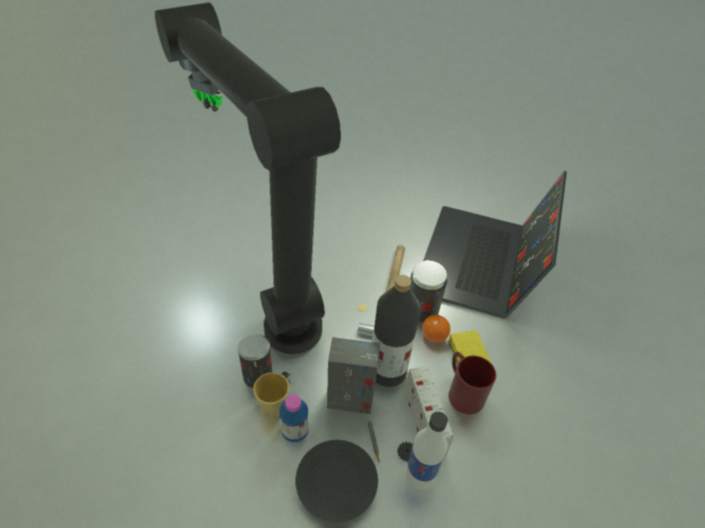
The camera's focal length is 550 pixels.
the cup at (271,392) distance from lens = 1196 mm.
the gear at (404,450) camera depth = 1131 mm.
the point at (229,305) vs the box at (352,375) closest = The box at (352,375).
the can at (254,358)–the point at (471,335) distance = 513 mm.
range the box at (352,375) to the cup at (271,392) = 213 mm.
